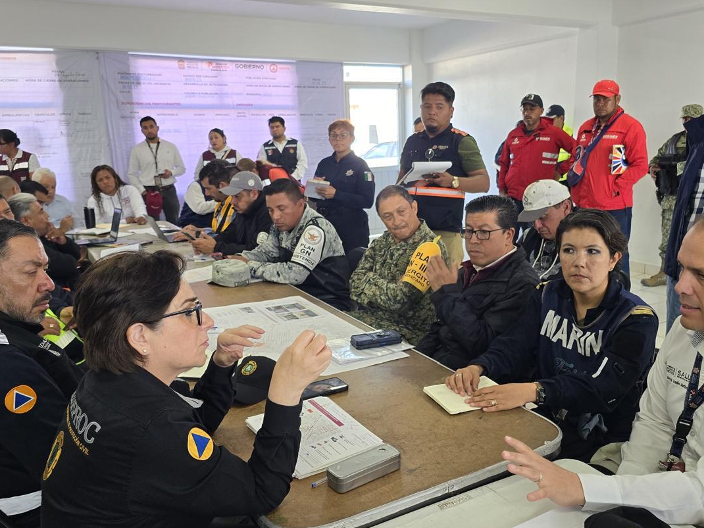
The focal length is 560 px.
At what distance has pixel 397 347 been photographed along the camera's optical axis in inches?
76.7

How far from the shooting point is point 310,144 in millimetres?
8502

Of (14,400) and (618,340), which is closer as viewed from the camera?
(14,400)

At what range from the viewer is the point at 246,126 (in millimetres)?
8060

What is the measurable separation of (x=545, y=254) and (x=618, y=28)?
4.16 m

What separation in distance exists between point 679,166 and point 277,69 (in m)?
5.66

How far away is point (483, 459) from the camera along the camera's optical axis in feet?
4.15

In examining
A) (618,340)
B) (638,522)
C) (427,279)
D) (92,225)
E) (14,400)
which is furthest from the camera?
(92,225)

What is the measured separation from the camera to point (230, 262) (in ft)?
9.68

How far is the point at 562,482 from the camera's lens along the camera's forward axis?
108cm

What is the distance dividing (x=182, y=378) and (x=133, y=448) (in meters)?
0.82

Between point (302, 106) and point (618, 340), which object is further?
point (302, 106)

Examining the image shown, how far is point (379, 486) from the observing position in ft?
3.89

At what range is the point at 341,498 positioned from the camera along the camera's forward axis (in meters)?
1.15

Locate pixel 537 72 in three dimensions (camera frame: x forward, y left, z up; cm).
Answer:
(665, -226, 233)

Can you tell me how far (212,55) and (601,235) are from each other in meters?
6.86

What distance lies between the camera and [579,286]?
1.73 metres

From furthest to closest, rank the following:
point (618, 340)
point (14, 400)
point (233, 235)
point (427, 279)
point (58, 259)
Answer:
point (233, 235) → point (58, 259) → point (427, 279) → point (618, 340) → point (14, 400)

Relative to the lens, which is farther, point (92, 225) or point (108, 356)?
point (92, 225)

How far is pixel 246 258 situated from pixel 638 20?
4.66 meters

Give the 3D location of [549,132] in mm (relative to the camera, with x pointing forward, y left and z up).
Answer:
(4854, -1751, 1165)

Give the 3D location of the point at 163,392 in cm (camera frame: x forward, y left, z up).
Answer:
(110, 37, -25)

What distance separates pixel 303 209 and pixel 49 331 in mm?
1446
